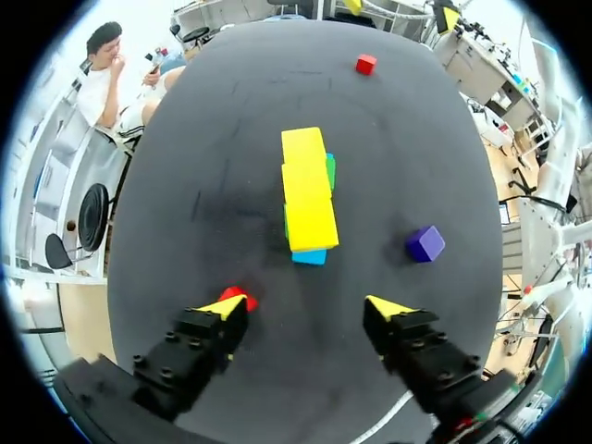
the red cube at pixel (366, 64) compared to the yellow cube at pixel (311, 217), nearer: The yellow cube.
the yellow cube at pixel (311, 217) width across: 0.030 m.
the purple cube at pixel (426, 244) z-depth: 0.182 m.
d(the purple cube at pixel (426, 244), the yellow cube at pixel (311, 217)): 0.143 m.
